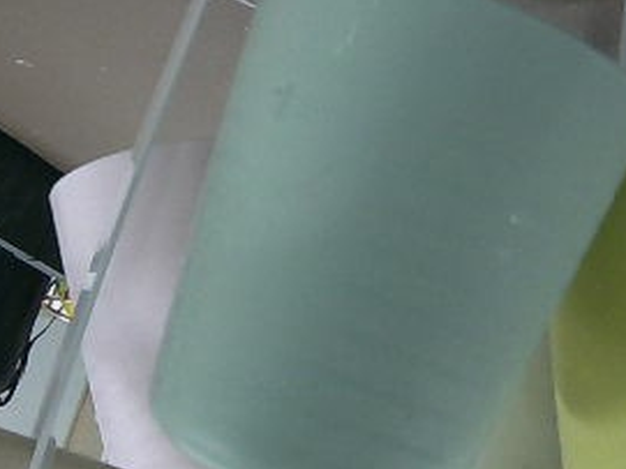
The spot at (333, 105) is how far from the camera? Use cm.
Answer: 16.6
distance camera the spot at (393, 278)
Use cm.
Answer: 16.4
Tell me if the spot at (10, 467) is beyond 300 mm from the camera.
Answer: no
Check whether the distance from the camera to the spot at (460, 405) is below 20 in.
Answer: yes
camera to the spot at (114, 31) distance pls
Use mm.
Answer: 409
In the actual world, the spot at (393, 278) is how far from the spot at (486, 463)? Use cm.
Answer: 12.0
